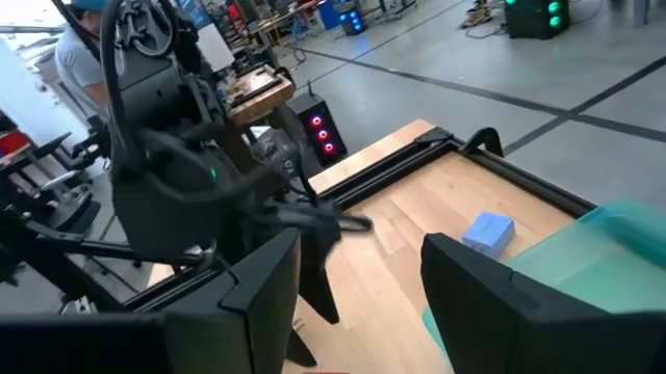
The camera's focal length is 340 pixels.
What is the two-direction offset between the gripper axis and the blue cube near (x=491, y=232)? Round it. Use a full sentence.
It's 20 cm to the right and 16 cm down in the gripper's frame.

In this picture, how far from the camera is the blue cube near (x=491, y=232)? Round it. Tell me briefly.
Depth: 44 cm.

